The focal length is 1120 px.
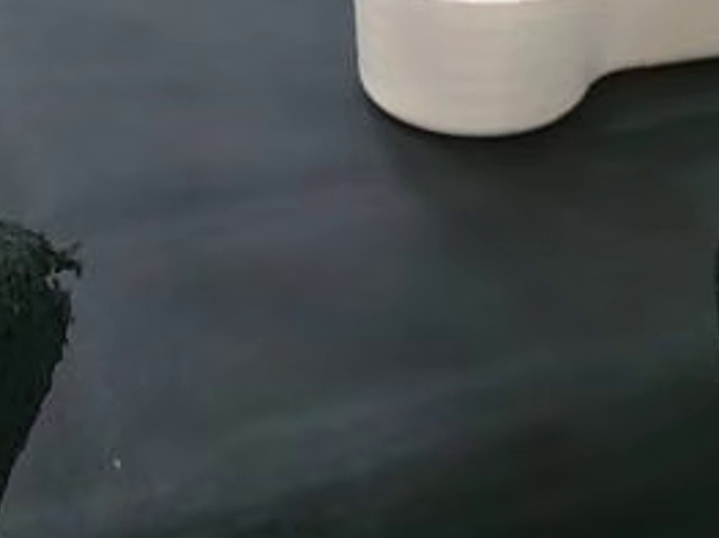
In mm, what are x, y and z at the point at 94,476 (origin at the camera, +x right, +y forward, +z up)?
(-42, 177, -33)

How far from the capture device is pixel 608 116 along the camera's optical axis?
0.245m

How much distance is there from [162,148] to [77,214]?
2.7cm

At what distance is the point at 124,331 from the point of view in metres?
0.200

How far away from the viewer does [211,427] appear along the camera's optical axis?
184 mm

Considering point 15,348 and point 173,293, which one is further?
point 173,293

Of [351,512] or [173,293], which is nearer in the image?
[351,512]

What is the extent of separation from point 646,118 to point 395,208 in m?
0.063

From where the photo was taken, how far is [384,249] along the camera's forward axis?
0.705ft

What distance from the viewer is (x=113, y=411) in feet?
0.611

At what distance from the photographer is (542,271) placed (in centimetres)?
20.9

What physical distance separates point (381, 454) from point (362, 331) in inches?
1.03

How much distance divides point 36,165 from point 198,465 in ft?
0.306

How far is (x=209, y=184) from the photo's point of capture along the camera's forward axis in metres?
0.232

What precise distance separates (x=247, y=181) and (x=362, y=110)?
0.035 meters

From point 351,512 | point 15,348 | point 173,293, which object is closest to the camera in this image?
point 15,348

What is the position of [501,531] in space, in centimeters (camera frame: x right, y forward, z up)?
(2.2, 18.1, -4.1)

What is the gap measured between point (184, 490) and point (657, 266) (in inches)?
3.80

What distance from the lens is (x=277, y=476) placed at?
17.7 cm

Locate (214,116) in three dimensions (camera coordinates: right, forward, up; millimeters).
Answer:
(-34, 253, 35)

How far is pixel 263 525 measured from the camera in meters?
0.173

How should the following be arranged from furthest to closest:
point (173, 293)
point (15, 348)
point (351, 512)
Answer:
point (173, 293) > point (351, 512) > point (15, 348)

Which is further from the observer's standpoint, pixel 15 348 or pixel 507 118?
pixel 507 118
